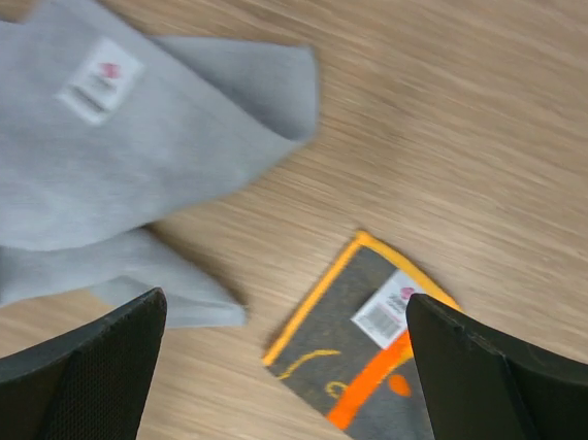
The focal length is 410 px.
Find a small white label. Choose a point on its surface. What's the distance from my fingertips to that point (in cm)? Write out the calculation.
Where the fingertips would meet: at (290, 299), depth ~ 14.9 cm
Small white label: at (95, 92), depth ~ 25.9 cm
Forward = object depth - fingertip depth = 25.9 - 14.9 = 11.0 cm
Right of the fingertips ~ -12.8 cm
Down from the fingertips ~ -12.0 cm
Total distance = sqrt(forward**2 + right**2 + down**2) = sqrt(11.0**2 + (-12.8)**2 + (-12.0)**2) = 20.7 cm
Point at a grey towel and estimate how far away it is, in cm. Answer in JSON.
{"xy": [65, 182], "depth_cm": 24.8}
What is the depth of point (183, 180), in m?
0.268
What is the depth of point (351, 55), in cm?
25.0
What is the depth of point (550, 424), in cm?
6.8
